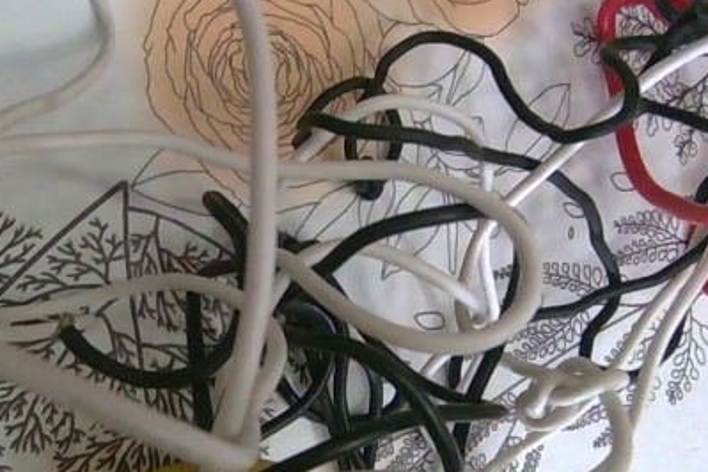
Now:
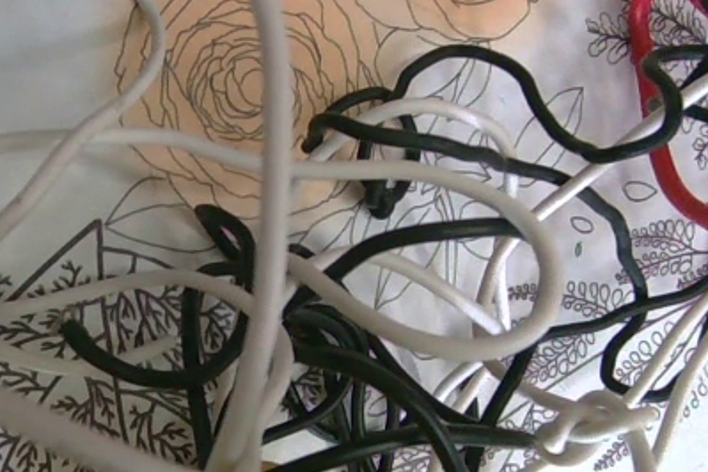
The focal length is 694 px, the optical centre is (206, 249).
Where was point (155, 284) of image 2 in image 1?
[176, 244]
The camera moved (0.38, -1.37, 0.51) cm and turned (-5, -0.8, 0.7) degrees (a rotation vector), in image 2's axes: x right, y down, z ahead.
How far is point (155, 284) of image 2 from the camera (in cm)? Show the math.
In image 1: (176, 244)
Lens distortion: small
Corrected for the turn = (176, 244) rotated by (5, 0.8, -0.7) degrees = (185, 184)
Shift in y = 184 − 284 = -100 px
Pixels from centre = 184 − 249 = -65 px
Depth = (focal length × move down − pixels from centre × move ahead) / shift = (694 × (-1.37) − (-65) × 0.51) / (-100) = (-950.78 − (-33.15)) / (-100) = -917.63 / (-100) = 9.2 cm
